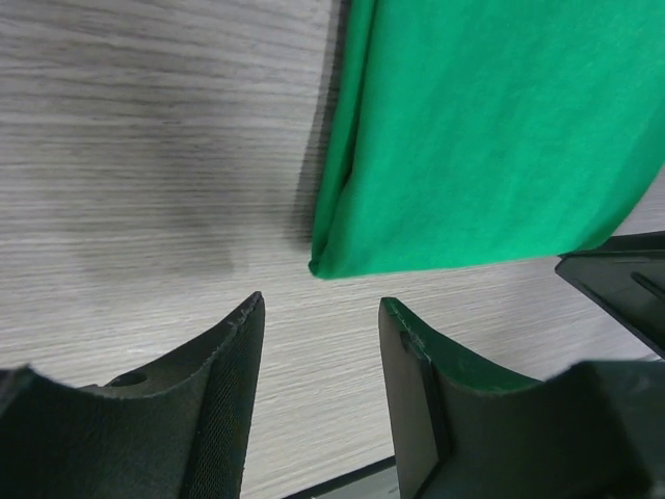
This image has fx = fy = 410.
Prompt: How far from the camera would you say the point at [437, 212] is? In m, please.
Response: Around 0.165 meters.

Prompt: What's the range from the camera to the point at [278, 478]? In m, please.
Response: The camera is 0.273 meters from the point at [278, 478].

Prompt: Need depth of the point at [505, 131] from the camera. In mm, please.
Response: That's 158 millimeters.

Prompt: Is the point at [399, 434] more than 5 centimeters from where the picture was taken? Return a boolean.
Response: True

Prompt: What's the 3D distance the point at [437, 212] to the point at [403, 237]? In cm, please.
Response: 1.7 centimeters

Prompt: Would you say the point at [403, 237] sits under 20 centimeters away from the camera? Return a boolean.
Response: True

